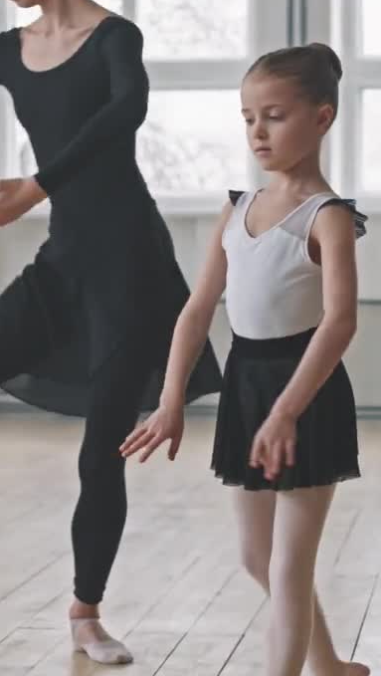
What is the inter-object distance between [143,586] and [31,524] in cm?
92

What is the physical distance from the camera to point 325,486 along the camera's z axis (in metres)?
2.15

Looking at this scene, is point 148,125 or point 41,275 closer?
point 41,275

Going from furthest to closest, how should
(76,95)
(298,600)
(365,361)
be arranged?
(365,361) > (76,95) > (298,600)

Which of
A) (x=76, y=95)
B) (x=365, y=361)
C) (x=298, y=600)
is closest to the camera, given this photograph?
(x=298, y=600)

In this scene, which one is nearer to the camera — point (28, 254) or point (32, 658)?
point (32, 658)

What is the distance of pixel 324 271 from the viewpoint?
2063mm

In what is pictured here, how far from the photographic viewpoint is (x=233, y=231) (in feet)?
7.20

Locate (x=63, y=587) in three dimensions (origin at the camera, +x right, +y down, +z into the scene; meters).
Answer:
(-0.27, 0.52, 3.54)

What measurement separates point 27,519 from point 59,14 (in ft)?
6.39

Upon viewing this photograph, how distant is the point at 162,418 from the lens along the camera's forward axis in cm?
212

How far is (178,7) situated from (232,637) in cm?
491

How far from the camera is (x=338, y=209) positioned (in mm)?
2098

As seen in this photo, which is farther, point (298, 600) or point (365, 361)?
point (365, 361)

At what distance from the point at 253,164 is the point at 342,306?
5.40 meters

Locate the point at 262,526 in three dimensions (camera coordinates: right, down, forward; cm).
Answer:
(9, 25, 223)

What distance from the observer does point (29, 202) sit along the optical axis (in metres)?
2.54

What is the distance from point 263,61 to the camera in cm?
214

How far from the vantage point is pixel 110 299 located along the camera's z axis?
9.46ft

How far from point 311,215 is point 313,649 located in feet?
2.00

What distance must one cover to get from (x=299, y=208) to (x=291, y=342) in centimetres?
17

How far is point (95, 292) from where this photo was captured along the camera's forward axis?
2.89m

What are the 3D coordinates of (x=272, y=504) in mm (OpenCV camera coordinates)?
(108, 219, 2229)
